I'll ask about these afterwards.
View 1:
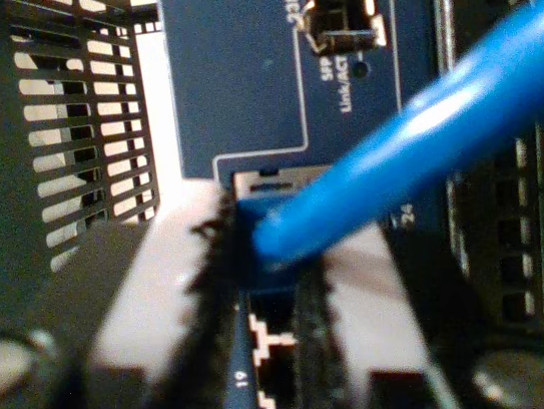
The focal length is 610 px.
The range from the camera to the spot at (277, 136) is 4.1 inches.
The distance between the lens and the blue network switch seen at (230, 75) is 4.1 inches.
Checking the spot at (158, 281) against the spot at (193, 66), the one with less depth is the spot at (158, 281).
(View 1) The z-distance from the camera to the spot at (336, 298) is 2.8 inches.
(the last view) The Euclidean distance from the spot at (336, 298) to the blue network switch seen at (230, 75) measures 1.9 inches.
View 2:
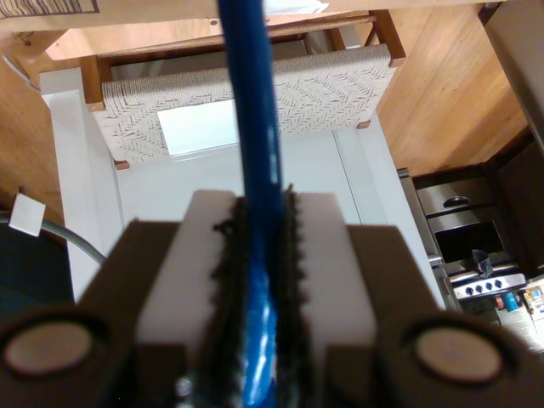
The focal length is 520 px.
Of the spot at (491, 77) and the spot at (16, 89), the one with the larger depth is the spot at (491, 77).
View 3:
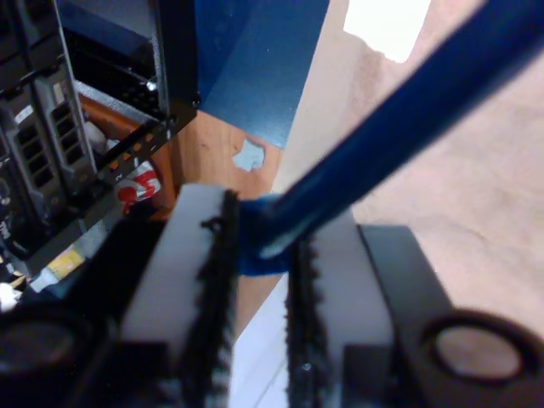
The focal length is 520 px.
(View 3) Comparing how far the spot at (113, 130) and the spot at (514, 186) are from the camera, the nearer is the spot at (514, 186).
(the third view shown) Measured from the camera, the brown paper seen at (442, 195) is 13.5 inches away.
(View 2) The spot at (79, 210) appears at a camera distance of 61.4 inches.
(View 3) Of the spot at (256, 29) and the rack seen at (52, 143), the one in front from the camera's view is the rack seen at (52, 143).
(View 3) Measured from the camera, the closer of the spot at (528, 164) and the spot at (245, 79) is the spot at (528, 164).
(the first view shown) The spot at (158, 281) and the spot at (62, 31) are 14.8 inches apart.
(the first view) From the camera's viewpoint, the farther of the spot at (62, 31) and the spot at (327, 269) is the spot at (62, 31).
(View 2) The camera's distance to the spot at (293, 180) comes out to 64.3 inches.
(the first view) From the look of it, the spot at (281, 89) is 4.1 inches from the camera.
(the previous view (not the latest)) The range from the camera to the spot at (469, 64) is 91.8 inches.
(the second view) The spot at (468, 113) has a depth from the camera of 110.8 inches.
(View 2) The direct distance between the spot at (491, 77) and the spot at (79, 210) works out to 77.5 inches.
